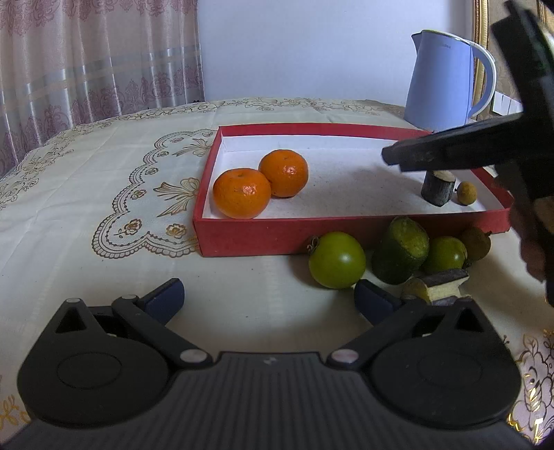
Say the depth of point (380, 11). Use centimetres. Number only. 73.5
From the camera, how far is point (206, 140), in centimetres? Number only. 35.6
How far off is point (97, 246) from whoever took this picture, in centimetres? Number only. 18.1
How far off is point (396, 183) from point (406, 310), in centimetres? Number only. 21.2
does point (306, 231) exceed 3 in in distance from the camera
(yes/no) Yes
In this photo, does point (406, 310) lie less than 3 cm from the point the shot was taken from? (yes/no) No
